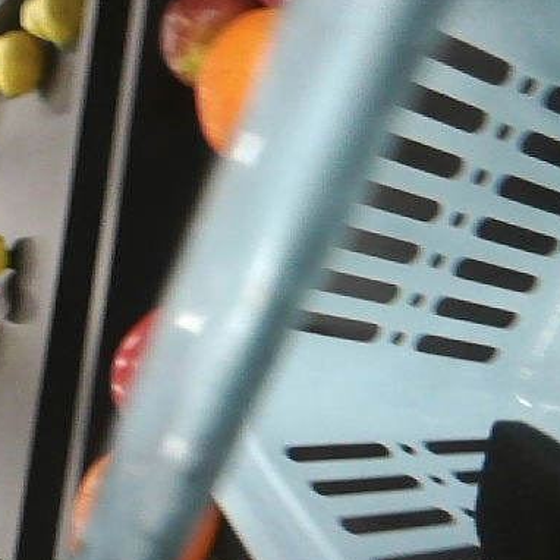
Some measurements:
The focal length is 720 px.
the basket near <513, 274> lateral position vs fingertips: Right: 11.5 cm
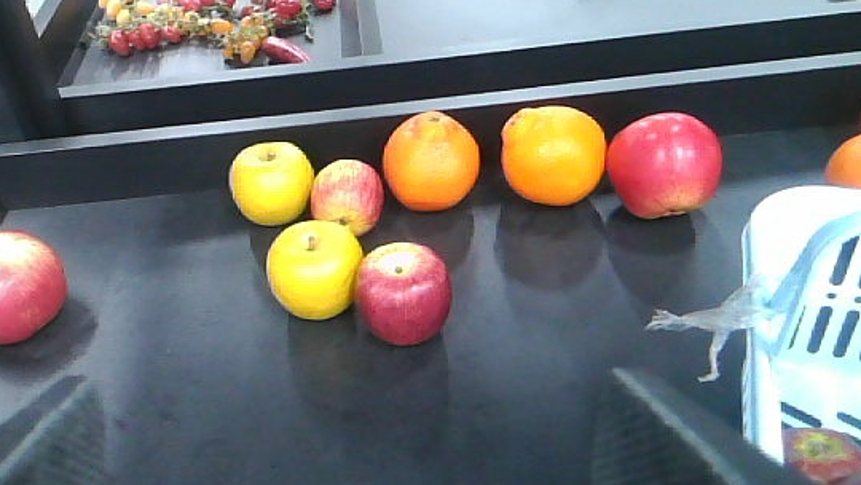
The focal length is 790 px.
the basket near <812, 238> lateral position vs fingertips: Right: 22.3 cm
